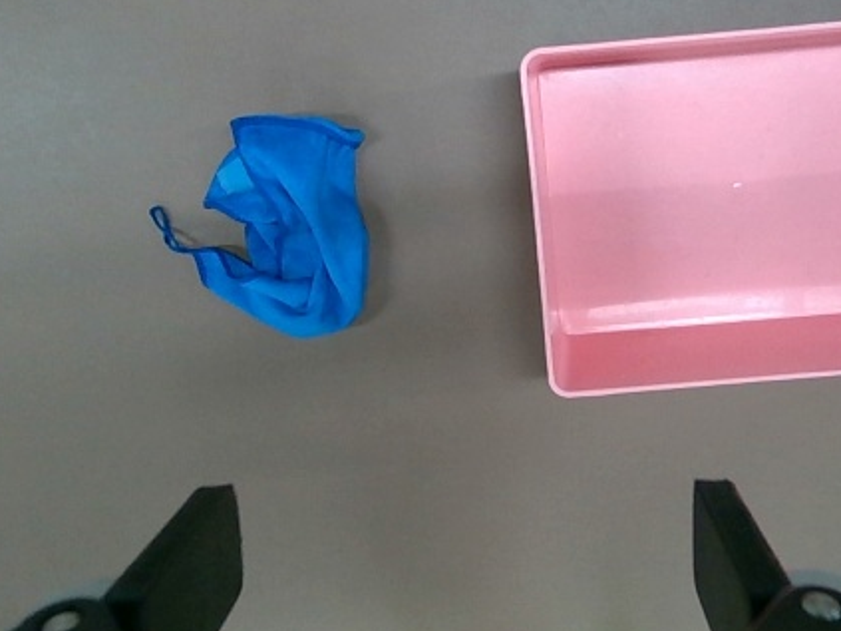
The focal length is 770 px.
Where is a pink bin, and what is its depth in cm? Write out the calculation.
Pixel: (784, 202)
Edges: (768, 31), (799, 376)
Apparent span = √((799 − 768)² + (376 − 31)²) = 346 px
True span ≈ 25.6 cm
Depth = focal length × true span ÷ apparent span = 770 × 25.6 ÷ 346 = 57.0 cm
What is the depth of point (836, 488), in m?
0.652
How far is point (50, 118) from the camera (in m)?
0.620
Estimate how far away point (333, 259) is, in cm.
60.1
